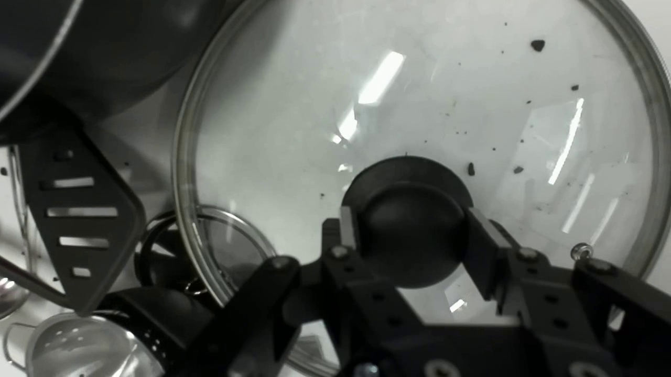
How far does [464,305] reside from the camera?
218 mm

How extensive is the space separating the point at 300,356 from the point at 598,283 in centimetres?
17.8

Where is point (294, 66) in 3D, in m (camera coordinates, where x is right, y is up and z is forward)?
(-0.022, 0.063, 0.196)

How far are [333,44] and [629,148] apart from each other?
0.151 metres

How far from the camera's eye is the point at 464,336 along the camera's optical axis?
3.65 inches

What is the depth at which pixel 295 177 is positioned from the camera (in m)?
0.212

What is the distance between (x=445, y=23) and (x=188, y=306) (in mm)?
213

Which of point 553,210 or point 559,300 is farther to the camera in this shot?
point 553,210

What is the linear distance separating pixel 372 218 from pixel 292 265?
0.169 ft

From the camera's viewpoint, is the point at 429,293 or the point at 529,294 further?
the point at 429,293

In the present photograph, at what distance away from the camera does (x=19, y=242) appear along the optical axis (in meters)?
0.256

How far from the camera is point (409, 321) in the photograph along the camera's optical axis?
0.293 ft

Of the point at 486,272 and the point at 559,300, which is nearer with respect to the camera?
the point at 559,300

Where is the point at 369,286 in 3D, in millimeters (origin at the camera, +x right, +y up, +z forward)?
(9, -26, 102)

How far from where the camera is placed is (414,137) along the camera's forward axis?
0.648 ft

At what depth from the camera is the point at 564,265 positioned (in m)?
0.204

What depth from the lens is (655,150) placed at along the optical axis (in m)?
0.182

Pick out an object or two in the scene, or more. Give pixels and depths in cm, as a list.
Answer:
- lid [424,131]: 19.6 cm
- round utensil [162,256]: 24.6 cm
